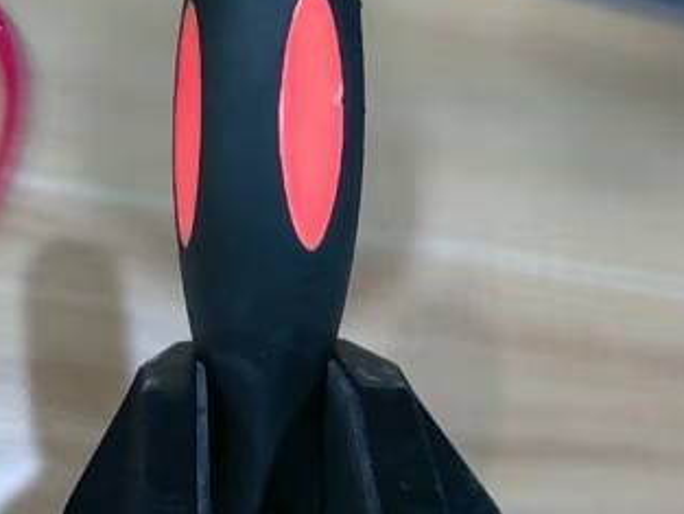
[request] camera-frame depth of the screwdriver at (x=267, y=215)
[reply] 11.4 cm
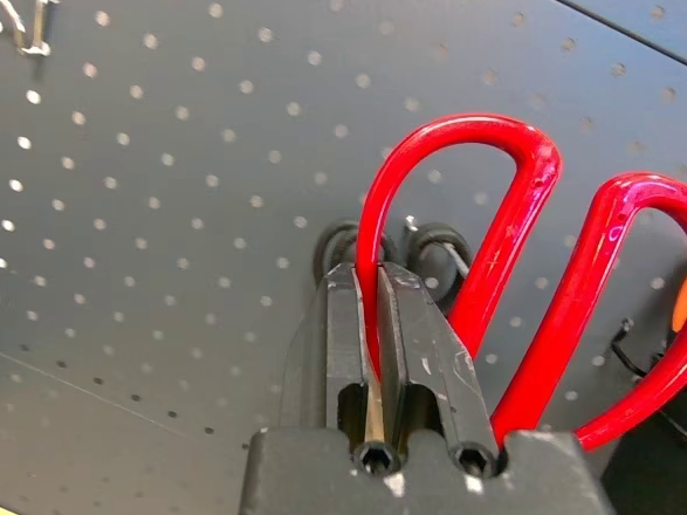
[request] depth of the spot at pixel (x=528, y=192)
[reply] 10.2 cm
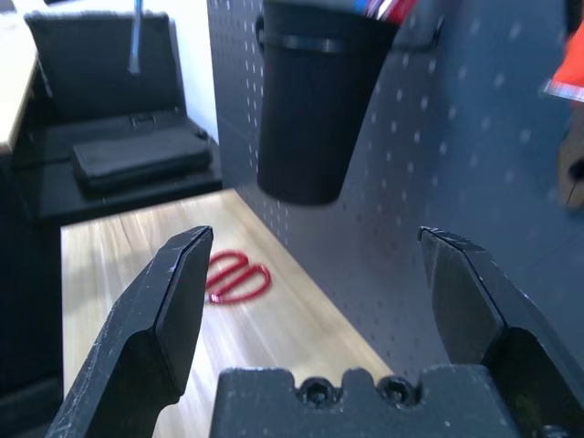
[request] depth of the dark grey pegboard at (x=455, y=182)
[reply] 24.2 cm
